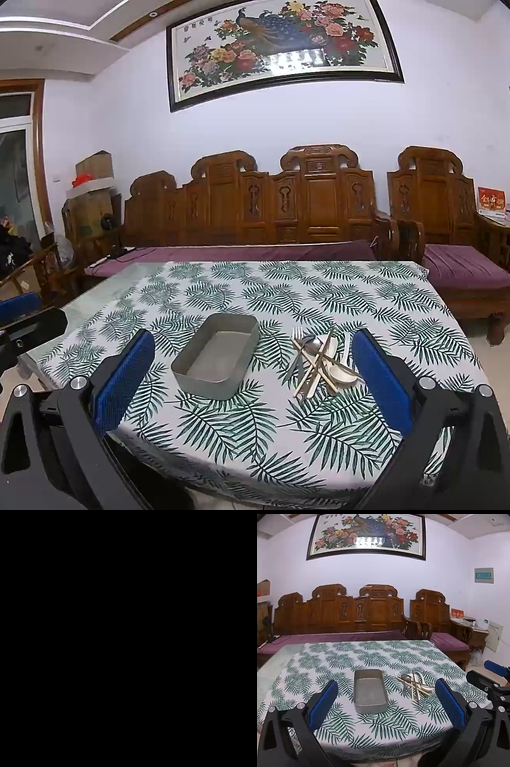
(1) the carved wooden sofa at 340,619 or the empty grey metal tin at 370,690 nearer to camera
Solution: the empty grey metal tin
(2) What's the depth of the leaf-patterned tablecloth at 367,655 in this frame? Report lengths in cm. Round it.
Solution: 76 centimetres
(3) Can you tell how far the point at 341,576 is from the camera? Report lengths in cm. Round it.
Solution: 144 centimetres
(4) What's the depth to the point at 474,688? Report lengths in cm. Round it.
Solution: 45 centimetres
(5) Calculate the distance from the leaf-patterned tablecloth at 367,655 to the carved wooden sofa at 340,619. Report lengths in cm. Round it.
Solution: 100 centimetres
(6) Is the point at 467,614 more in the foreground than the point at 302,569?
Solution: nope
(7) Please report how much more distance separates the camera from the point at 460,663 than from the point at 385,669. Report lengths in cm. Round it.
Solution: 72 centimetres
